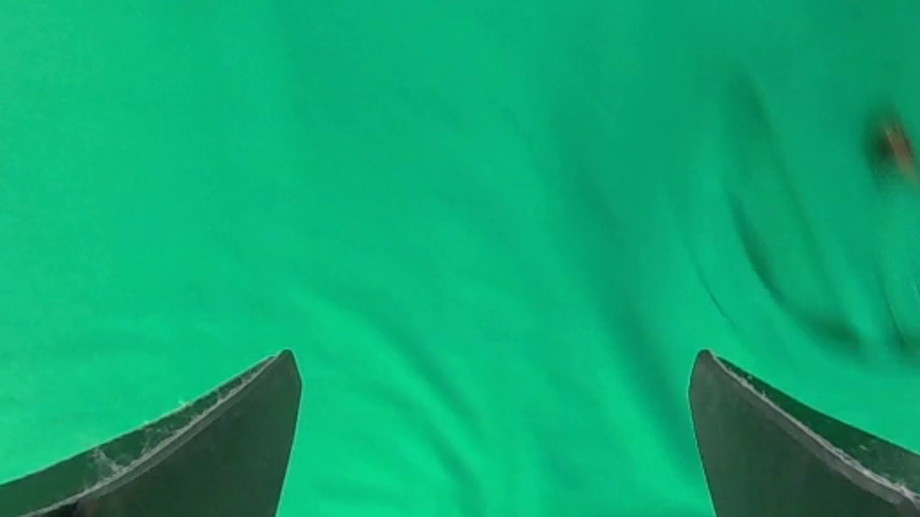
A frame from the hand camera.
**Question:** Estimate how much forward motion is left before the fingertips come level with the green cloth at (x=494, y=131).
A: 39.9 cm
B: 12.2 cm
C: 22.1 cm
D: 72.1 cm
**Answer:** B

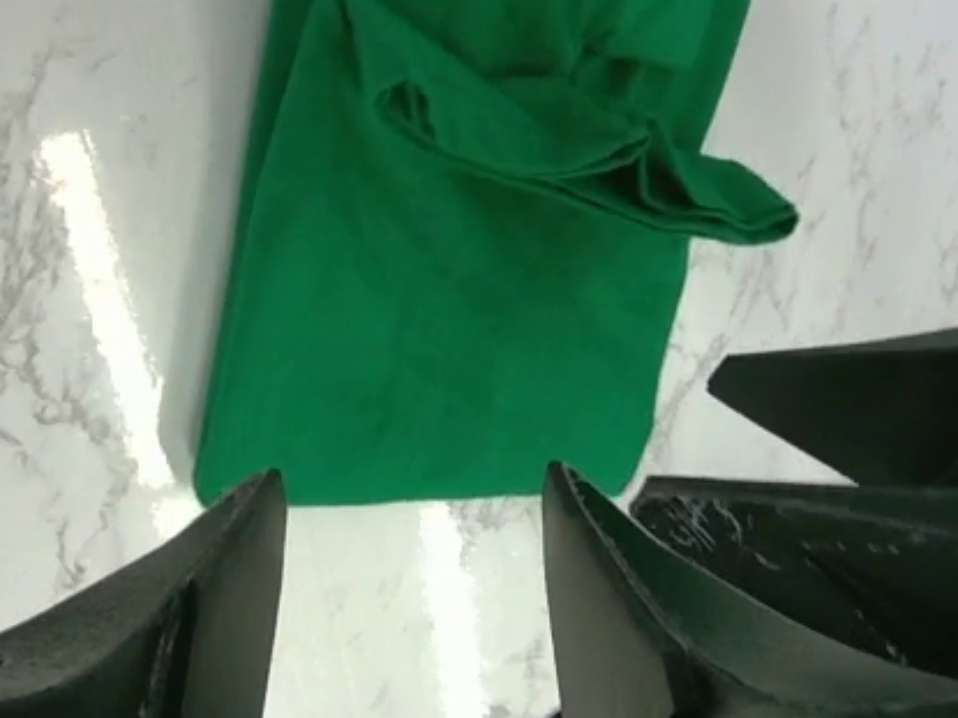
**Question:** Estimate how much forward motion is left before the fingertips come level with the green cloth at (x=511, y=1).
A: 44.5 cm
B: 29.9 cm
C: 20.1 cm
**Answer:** C

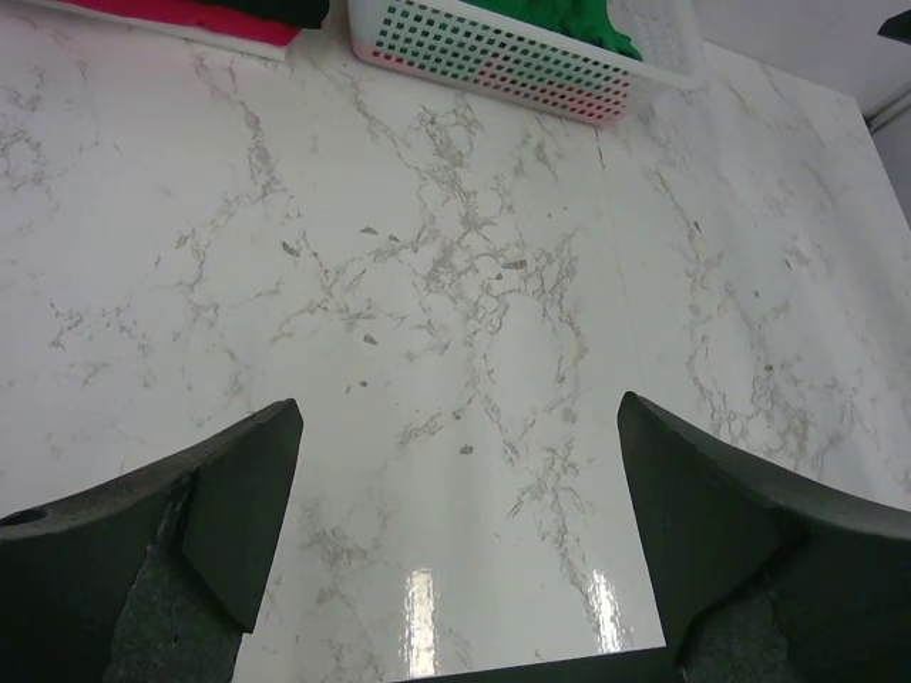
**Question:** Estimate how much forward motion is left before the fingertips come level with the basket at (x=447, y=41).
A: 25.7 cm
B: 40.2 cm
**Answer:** B

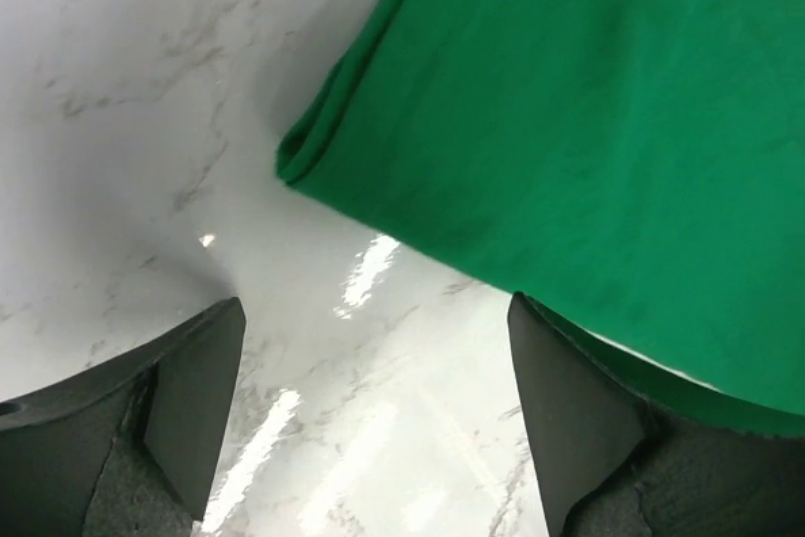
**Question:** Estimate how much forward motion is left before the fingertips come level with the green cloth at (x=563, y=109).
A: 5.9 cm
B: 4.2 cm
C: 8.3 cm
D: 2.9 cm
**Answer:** A

